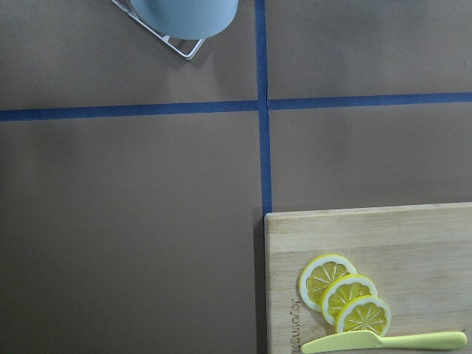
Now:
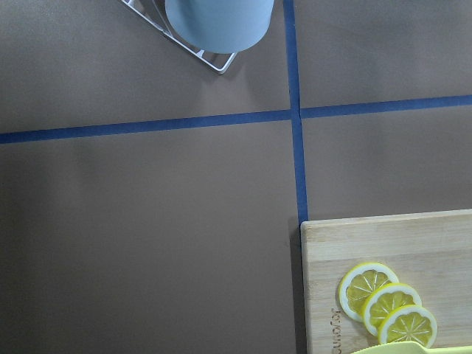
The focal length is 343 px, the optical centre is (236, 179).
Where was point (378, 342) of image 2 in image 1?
[335, 331]
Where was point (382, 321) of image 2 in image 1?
[339, 311]
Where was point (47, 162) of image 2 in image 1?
[1, 145]
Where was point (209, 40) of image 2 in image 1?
[174, 26]
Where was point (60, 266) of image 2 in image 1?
[14, 254]
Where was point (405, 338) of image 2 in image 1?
[361, 328]
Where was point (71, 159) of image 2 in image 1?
[27, 143]
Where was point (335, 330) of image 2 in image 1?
[294, 320]
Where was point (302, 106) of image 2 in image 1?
[270, 97]
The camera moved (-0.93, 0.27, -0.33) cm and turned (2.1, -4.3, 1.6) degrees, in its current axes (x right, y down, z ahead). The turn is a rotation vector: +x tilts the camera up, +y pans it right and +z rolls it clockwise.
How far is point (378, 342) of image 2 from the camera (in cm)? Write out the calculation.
Same point in image 1: (335, 331)
Lens distortion: small
With the camera's turn undone = (335, 331) rotated by (-2.1, 4.3, -1.6) degrees = (370, 347)
Disparity in x = 370 − 378 = -8 px, too small to triangulate
Estimated depth ≈ 33.2 cm
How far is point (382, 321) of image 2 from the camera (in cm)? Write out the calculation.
Same point in image 1: (339, 311)
Lens distortion: small
With the camera's turn undone = (339, 311) rotated by (-2.1, 4.3, -1.6) degrees = (374, 326)
Disparity in x = 374 − 382 = -8 px, too small to triangulate
Estimated depth ≈ 32.4 cm
